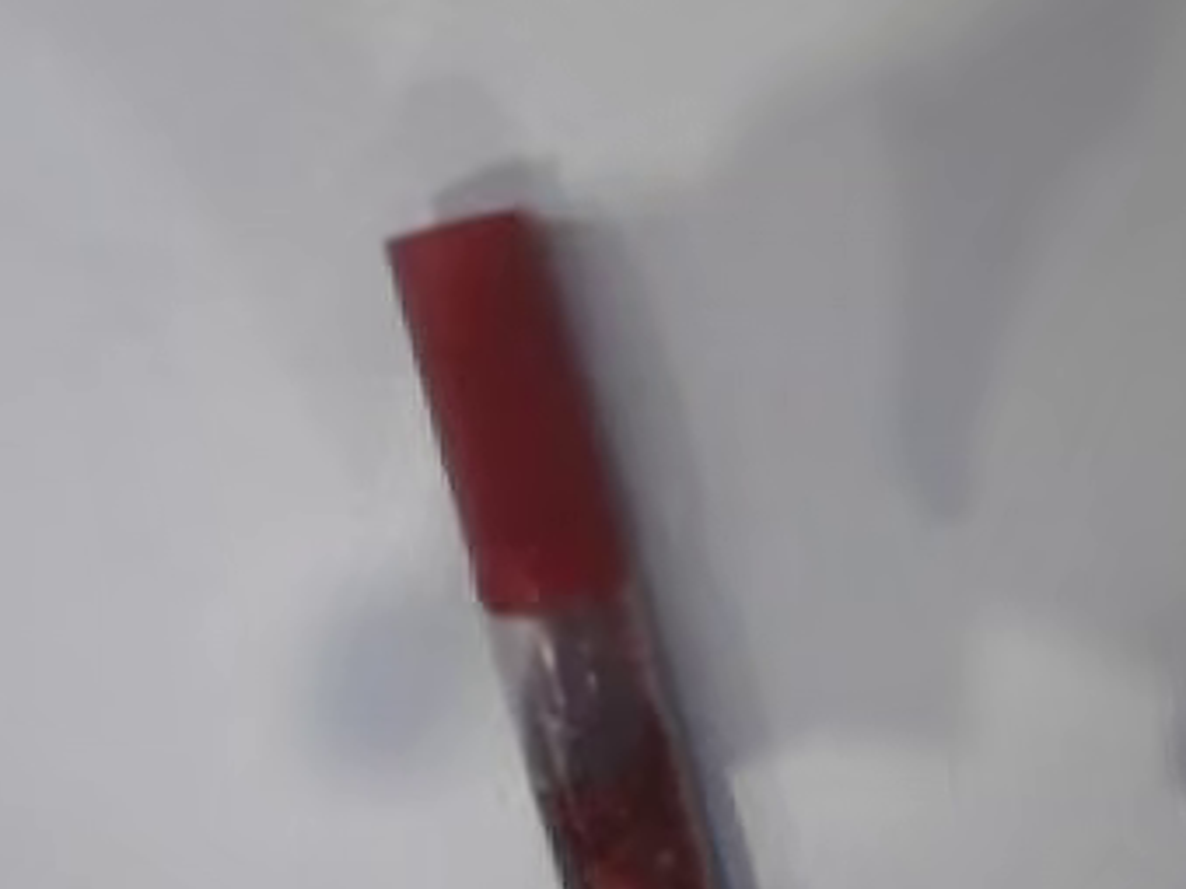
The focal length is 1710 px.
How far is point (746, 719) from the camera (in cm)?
16.3
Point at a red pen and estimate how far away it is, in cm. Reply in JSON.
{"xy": [502, 369], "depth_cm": 14.4}
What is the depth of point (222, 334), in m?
0.155
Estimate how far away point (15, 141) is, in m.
0.151
